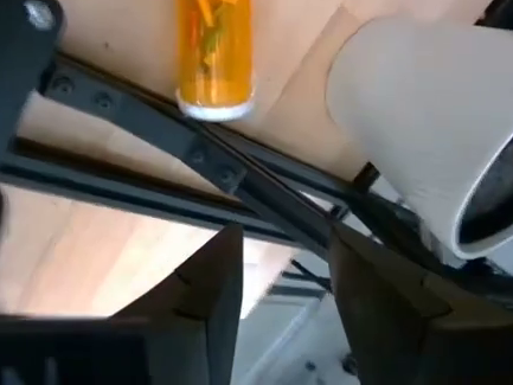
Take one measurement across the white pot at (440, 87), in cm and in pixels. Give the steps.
Real size ≈ 13.2 cm
Edge pixels: (453, 250), (480, 28)
Size in pixels = √((480 − 453)² + (250 − 28)²) = 224 px
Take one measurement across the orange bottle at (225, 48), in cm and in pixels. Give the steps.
Real size ≈ 4.0 cm
Edge pixels: (178, 48), (251, 48)
Size in pixels = 251 − 178 = 73 px
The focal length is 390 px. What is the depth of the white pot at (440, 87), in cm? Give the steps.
Distance = focal length × real size ÷ size in pixels = 390 × 13.2 ÷ 224 = 23.0 cm
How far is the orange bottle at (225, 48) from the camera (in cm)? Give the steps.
Distance = focal length × real size ÷ size in pixels = 390 × 4.0 ÷ 73 = 21.4 cm
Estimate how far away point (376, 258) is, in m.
0.081
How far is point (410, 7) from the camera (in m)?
0.287
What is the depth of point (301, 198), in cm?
22.4
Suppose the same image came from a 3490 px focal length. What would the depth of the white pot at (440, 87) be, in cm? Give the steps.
Distance = focal length × real size ÷ size in pixels = 3490 × 13.2 ÷ 224 = 205.7 cm
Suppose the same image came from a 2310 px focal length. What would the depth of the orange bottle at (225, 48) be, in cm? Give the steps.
Distance = focal length × real size ÷ size in pixels = 2310 × 4.0 ÷ 73 = 126.6 cm
